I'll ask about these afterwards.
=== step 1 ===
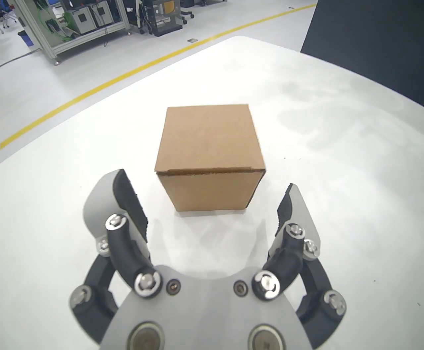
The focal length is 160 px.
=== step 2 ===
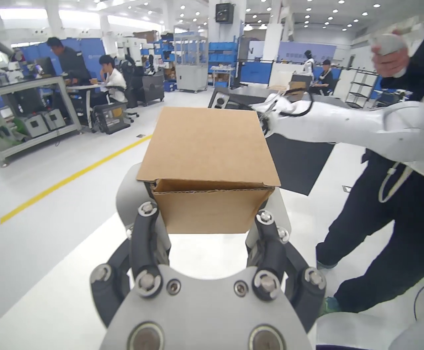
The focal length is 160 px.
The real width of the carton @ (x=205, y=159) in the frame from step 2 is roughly nine centimetres.
